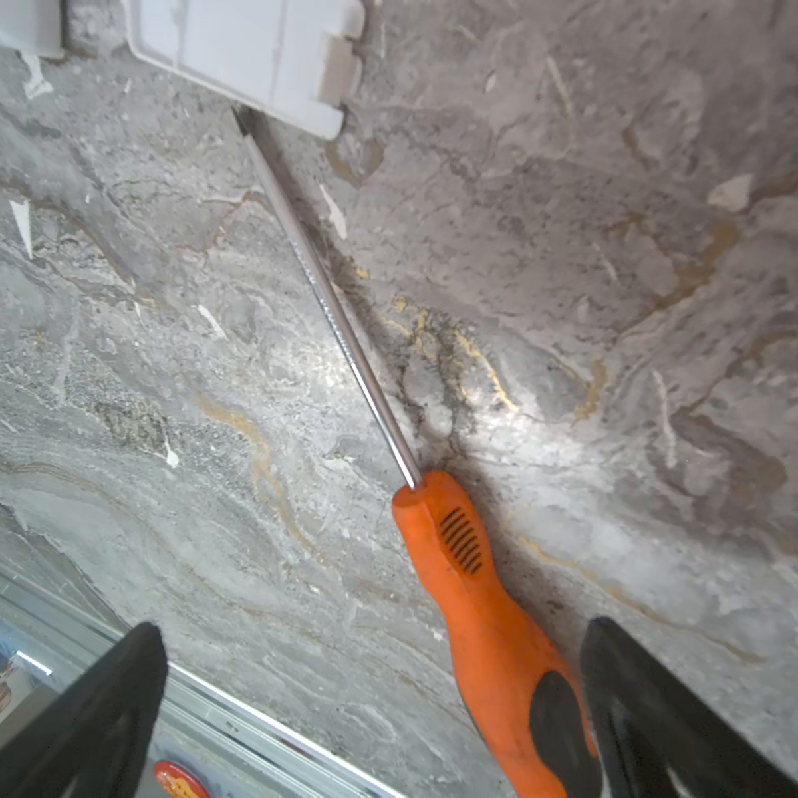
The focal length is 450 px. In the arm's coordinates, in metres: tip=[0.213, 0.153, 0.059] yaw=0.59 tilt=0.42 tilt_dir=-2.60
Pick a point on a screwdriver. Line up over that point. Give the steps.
Screwdriver: pixel (480, 601)
Where the gripper would land: (409, 552)
Gap right in the image ~ 0.019 m
Gap up in the image ~ -0.011 m
Image right, in the arm's axes = (cos(yaw), sin(yaw)) = (cos(0.59), sin(0.59)) = (0.831, 0.556)
Image up, in the arm's axes = (-sin(yaw), cos(yaw)) = (-0.556, 0.831)
Move = gap right * image right + gap up * image up = 0.019 * (0.831, 0.556) + (-0.011) * (-0.556, 0.831) = (0.022, 0.001) m
Goal = tip + move = (0.213, 0.153) + (0.022, 0.001) = (0.235, 0.154) m
Distance to move = sqrt(0.022**2 + 0.001**2) = 0.022 m
Already lined up (within 0.02 m)? 0.022 >= 0.02, so no
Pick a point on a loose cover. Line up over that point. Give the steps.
Loose cover: pixel (245, 56)
Where the gripper would land: (409, 552)
Gap right in the image ~ -0.050 m
Gap up in the image ~ 0.107 m
Image right, in the arm's axes = (cos(yaw), sin(yaw)) = (cos(0.59), sin(0.59)) = (0.831, 0.556)
Image up, in the arm's axes = (-sin(yaw), cos(yaw)) = (-0.556, 0.831)
Move = gap right * image right + gap up * image up = -0.050 * (0.831, 0.556) + 0.107 * (-0.556, 0.831) = (-0.101, 0.061) m
Goal = tip + move = (0.213, 0.153) + (-0.101, 0.061) = (0.112, 0.214) m
Distance to move = sqrt((-0.101)**2 + 0.061**2) = 0.118 m
Already lined up (within 0.02 m)? 0.118 >= 0.02, so no
